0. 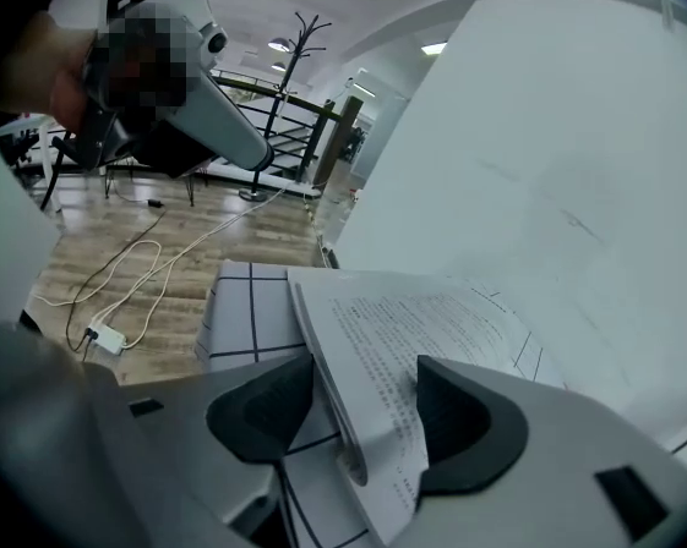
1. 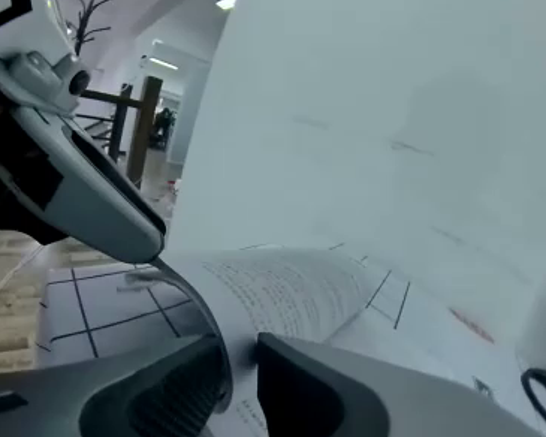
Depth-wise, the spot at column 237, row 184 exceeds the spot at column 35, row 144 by 850 millimetres.
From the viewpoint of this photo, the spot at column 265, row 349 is 95 millimetres away.
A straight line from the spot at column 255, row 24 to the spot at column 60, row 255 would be 1742 millimetres long.
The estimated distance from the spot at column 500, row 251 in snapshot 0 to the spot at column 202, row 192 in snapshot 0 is 2272 millimetres.
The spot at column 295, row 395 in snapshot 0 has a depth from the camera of 78 millimetres.
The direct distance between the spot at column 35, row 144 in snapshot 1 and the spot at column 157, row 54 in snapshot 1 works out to 5201 millimetres.
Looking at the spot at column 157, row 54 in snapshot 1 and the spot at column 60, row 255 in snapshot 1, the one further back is the spot at column 157, row 54 in snapshot 1.
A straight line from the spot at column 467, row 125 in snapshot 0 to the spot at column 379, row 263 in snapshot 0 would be 752 millimetres long.
